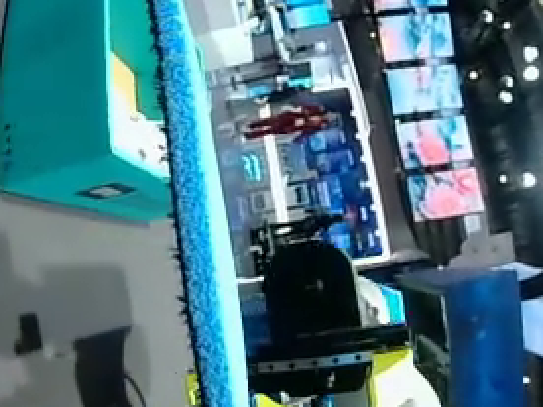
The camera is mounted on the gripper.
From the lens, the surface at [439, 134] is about 21.5 ft away.
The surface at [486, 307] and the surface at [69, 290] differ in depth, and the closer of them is the surface at [69, 290].
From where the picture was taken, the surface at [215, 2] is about 15.5 ft away.
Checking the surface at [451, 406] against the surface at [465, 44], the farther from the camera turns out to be the surface at [465, 44].
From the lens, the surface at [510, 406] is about 6.6 ft away.
